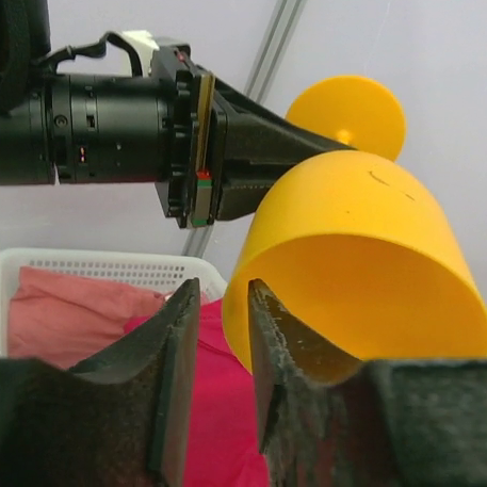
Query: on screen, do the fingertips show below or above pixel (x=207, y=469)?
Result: The fingertips appear above pixel (x=207, y=469) in the image.
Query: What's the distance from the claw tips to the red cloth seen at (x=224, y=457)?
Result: Estimated at 0.444m.
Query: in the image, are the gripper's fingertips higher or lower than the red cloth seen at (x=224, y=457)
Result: The gripper's fingertips are higher in the image.
